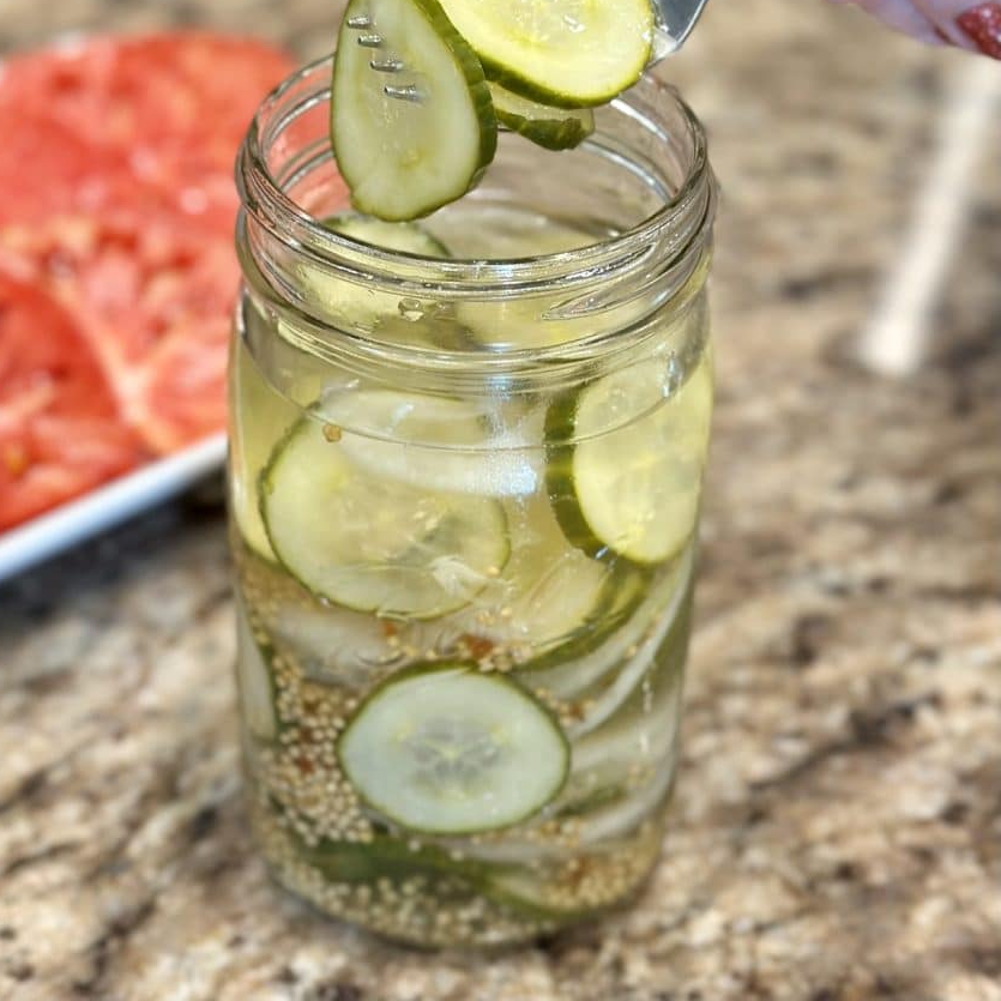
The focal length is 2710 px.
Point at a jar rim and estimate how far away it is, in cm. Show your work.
Pixel: (487, 272)
Endpoints: (240, 194), (711, 221)
Apparent size = √((711 − 240)² + (221 − 194)²) = 472 px
Actual size ≈ 8.4 cm
Depth = focal length × actual size ÷ apparent size = 2710 × 8.4 ÷ 472 = 48.2 cm
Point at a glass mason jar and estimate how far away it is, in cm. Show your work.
Pixel: (470, 522)
Endpoints: (445, 945), (500, 140)
Apparent size = √((500 − 445)² + (945 − 140)²) = 807 px
Actual size ≈ 15.1 cm
Depth = focal length × actual size ÷ apparent size = 2710 × 15.1 ÷ 807 = 50.7 cm
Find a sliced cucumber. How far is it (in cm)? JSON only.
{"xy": [423, 108], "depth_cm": 47.2}
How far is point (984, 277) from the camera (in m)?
0.768
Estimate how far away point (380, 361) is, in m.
0.488
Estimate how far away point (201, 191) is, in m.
0.779
